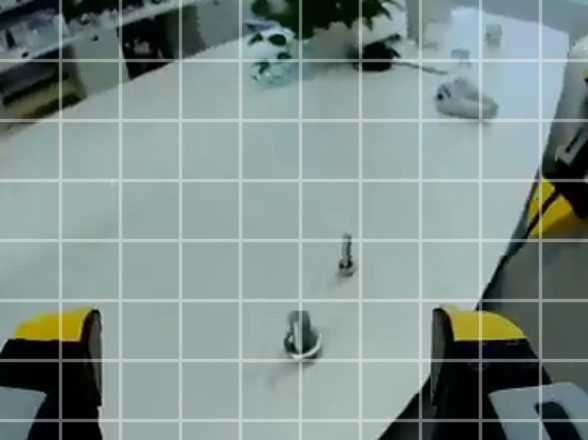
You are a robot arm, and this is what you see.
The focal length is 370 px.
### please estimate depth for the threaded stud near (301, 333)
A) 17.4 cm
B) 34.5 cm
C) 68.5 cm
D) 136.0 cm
B

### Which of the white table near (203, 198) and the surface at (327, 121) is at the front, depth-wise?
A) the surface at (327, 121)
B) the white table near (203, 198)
B

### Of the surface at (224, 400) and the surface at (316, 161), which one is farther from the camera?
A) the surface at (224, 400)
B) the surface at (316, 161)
B

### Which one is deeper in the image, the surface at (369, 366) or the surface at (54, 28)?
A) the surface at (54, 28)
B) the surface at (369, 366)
A

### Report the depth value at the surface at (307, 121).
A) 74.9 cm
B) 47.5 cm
A

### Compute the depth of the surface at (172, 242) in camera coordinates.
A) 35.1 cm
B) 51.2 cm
B

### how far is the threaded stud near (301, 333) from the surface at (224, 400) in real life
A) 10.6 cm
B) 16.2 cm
A

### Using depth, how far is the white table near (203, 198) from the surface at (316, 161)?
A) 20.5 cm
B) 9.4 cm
A

